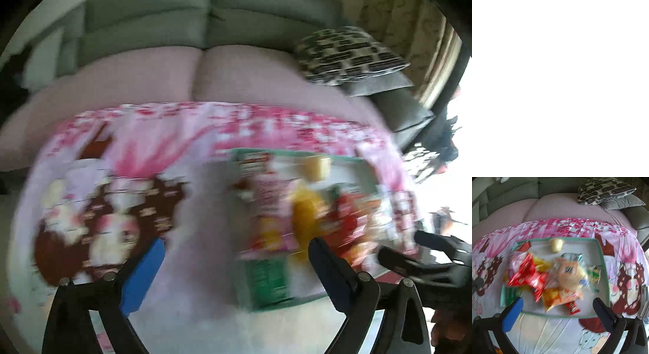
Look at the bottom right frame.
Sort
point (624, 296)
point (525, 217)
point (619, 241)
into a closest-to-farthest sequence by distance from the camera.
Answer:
point (624, 296)
point (619, 241)
point (525, 217)

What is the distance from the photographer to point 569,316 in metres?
0.181

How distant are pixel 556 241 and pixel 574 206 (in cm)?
34.3

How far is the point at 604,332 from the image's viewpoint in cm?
15.1

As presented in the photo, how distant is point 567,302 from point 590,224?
33.7 cm

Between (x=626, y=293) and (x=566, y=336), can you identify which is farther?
(x=626, y=293)

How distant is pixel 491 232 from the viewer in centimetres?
38.7

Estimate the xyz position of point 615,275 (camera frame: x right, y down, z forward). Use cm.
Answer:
(17.6, 2.7, 22.2)

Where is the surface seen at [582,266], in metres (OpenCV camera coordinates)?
(0.043, 0.001, 0.159)

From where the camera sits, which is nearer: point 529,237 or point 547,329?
point 547,329

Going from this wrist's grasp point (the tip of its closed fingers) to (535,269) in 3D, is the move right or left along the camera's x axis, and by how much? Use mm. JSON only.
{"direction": "left", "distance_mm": 41}

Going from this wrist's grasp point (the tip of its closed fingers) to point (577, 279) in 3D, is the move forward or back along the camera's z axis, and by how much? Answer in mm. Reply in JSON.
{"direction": "forward", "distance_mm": 24}

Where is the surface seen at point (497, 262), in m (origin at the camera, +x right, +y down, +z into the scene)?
(-0.259, -0.019, 0.272)

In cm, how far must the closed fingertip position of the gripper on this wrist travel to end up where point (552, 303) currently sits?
5.4

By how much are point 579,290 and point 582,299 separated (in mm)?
31

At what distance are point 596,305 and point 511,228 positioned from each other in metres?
0.477

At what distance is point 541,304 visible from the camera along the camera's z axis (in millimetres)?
200

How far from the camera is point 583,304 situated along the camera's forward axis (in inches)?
7.59

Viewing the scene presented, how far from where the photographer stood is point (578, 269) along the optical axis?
0.502ft

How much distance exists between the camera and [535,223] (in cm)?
36.1

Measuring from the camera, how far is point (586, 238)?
25.6cm

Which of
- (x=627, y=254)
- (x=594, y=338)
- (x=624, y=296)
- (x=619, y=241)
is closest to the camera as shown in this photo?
(x=594, y=338)

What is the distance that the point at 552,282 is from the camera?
0.554ft

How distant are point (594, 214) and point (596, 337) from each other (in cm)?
53.1

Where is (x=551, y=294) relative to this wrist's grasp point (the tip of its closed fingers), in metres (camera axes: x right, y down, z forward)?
(-0.017, 0.014, 0.047)

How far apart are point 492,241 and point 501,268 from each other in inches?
8.40

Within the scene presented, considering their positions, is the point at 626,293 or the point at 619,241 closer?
the point at 626,293
